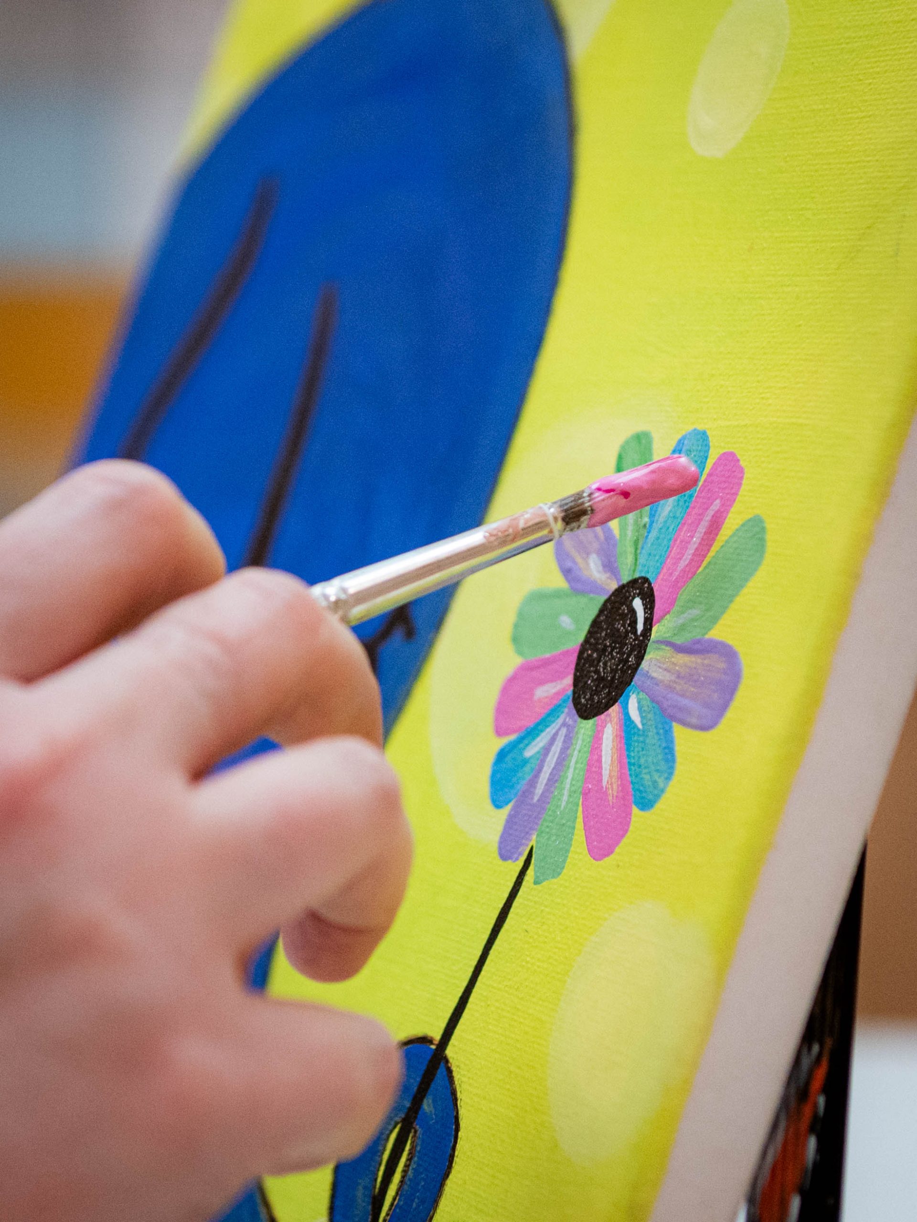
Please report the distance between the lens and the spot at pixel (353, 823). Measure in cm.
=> 18.6 cm
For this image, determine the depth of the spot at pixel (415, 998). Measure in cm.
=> 26.4 cm
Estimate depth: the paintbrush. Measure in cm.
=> 23.3 cm
